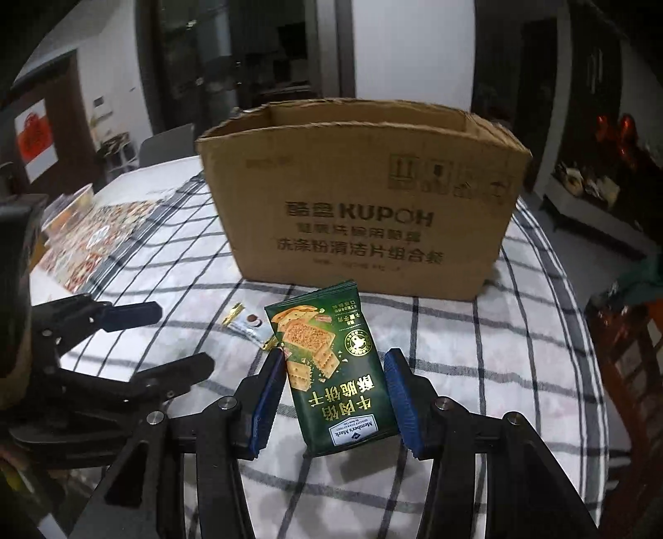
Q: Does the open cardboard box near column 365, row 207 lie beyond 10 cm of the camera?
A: Yes.
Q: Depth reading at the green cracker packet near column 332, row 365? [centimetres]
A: ~11.5 cm.
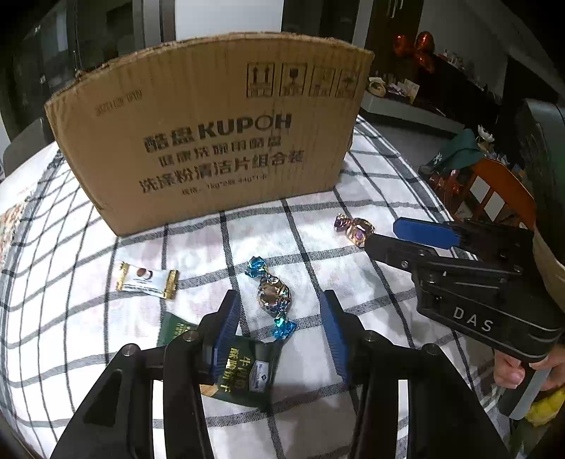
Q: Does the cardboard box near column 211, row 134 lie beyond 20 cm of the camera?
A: No.
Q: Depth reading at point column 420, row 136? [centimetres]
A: ~205.3 cm.
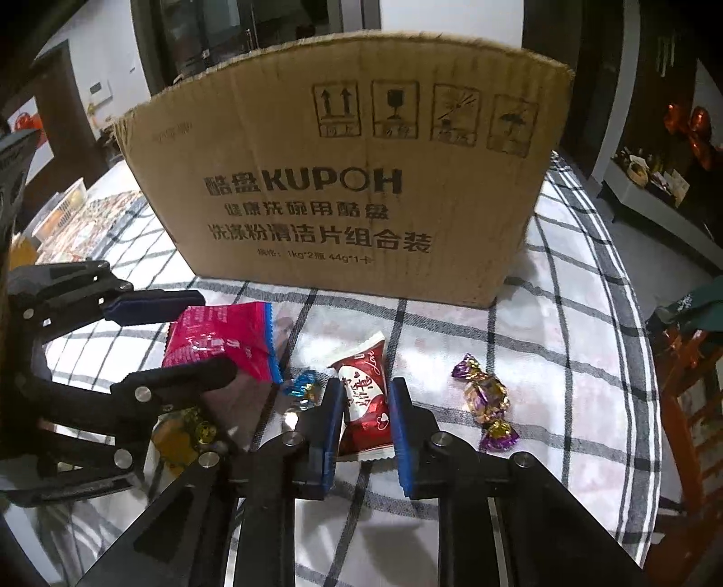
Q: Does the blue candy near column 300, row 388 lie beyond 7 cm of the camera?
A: Yes.
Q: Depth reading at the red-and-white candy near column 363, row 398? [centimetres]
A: ~11.7 cm.
